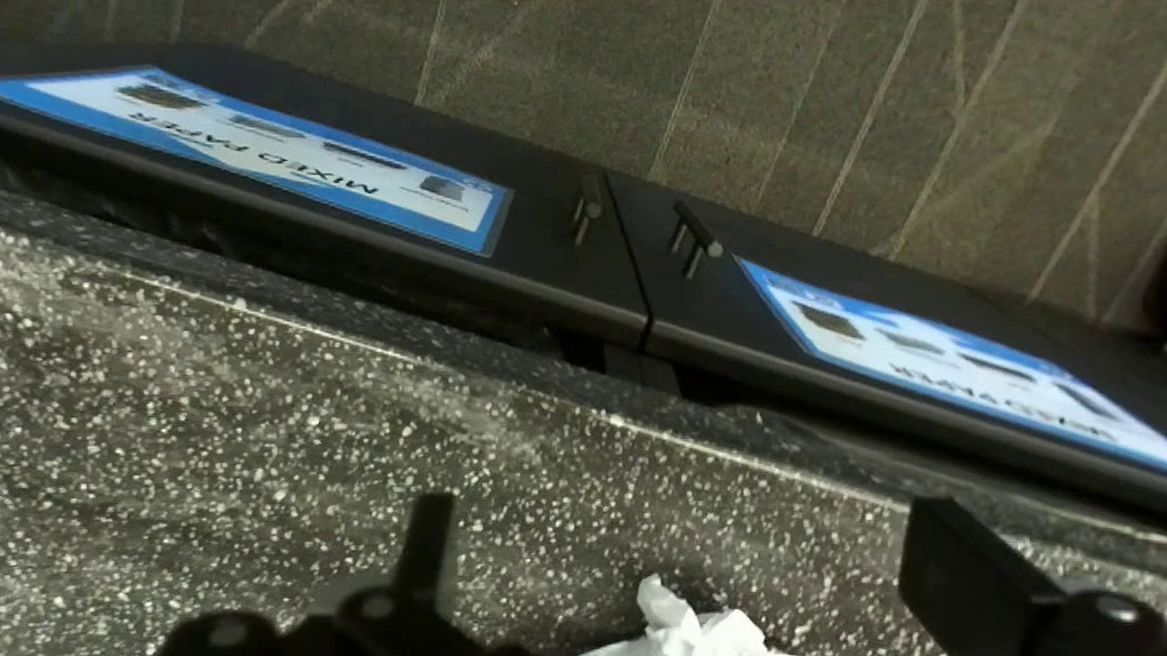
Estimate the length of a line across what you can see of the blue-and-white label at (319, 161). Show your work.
True span ≈ 28.7 cm
Endpoints: (53, 76), (502, 221)
Span in pixels = sqrt((502 - 53)^2 + (221 - 76)^2) = 472 px
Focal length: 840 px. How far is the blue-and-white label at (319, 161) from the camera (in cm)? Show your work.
Depth = focal length * true span / span in pixels = 840 * 28.7 / 472 = 51.1 cm
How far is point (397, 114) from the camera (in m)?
0.83
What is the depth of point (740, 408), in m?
0.44
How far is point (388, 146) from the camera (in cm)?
64.3
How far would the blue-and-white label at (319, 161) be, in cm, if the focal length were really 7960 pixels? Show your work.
Depth = focal length * true span / span in pixels = 7960 * 28.7 / 472 = 484.0 cm
